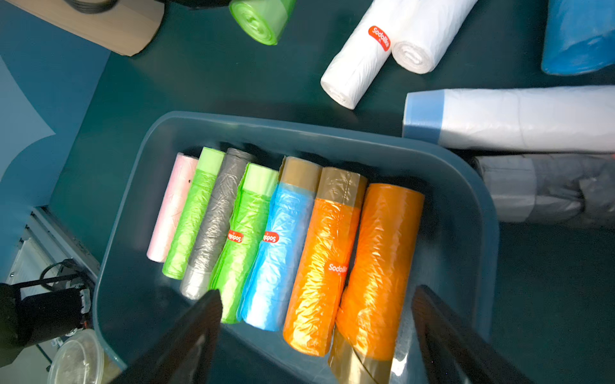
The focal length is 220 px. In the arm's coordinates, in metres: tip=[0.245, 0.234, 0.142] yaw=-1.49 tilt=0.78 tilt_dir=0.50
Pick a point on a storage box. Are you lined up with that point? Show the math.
Storage box: at (482, 206)
Where the gripper would land if lowered straight down: (355, 275)
Gap right in the image ≈ 0.083 m
Gap up in the image ≈ 0.045 m
Image right, in the arm's axes = (cos(yaw), sin(yaw)) = (cos(-1.49), sin(-1.49)) = (0.081, -0.997)
Image up, in the arm's axes = (-sin(yaw), cos(yaw)) = (0.997, 0.081)
Move = gap right × image right + gap up × image up = 0.083 × (0.081, -0.997) + 0.045 × (0.997, 0.081) = (0.052, -0.079) m
Goal = tip + move = (0.245, 0.234) + (0.052, -0.079) = (0.297, 0.155) m
Distance to move = √(0.052² + (-0.079)²) = 0.095 m
Lined up (within 0.02 m)? 0.095 ≥ 0.02, so no
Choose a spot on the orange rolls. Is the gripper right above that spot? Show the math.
Orange rolls: at (380, 259)
Where the gripper would land if lowered straight down: (355, 275)
Gap right in the image ≈ 0.021 m
Gap up in the image ≈ 0.012 m
Image right, in the arm's axes = (cos(yaw), sin(yaw)) = (cos(-1.49), sin(-1.49)) = (0.081, -0.997)
Image up, in the arm's axes = (-sin(yaw), cos(yaw)) = (0.997, 0.081)
Move = gap right × image right + gap up × image up = 0.021 × (0.081, -0.997) + 0.012 × (0.997, 0.081) = (0.014, -0.020) m
Goal = tip + move = (0.245, 0.234) + (0.014, -0.020) = (0.259, 0.214) m
Distance to move = √(0.014² + (-0.020)²) = 0.024 m
Lined up (within 0.02 m)? 0.024 ≥ 0.02, so no
